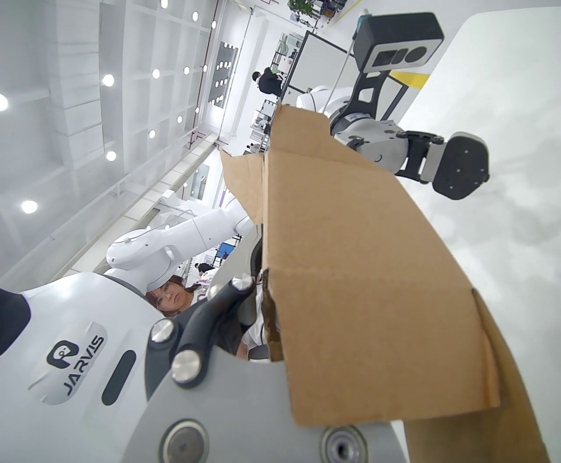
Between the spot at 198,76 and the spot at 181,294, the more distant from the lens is the spot at 198,76.
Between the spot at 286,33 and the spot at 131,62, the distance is 13.2ft.
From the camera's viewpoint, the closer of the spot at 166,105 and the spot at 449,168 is the spot at 449,168.
